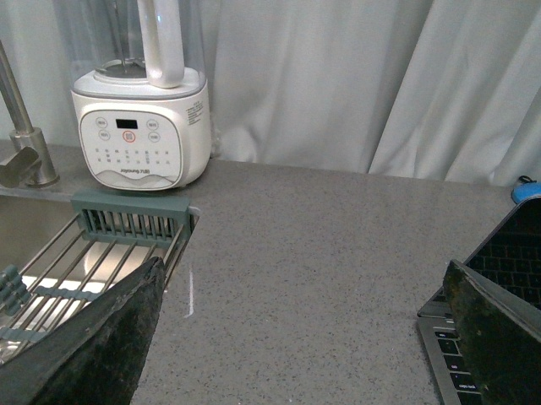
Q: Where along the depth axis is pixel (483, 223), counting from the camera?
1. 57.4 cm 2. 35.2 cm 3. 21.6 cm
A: 1.
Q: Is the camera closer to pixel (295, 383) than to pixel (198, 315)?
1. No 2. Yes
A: 2.
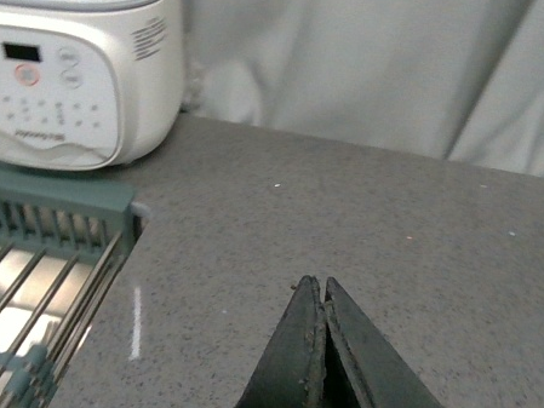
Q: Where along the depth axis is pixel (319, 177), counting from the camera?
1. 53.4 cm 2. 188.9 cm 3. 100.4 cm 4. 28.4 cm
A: 1.
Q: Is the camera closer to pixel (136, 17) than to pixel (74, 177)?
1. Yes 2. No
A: 1.
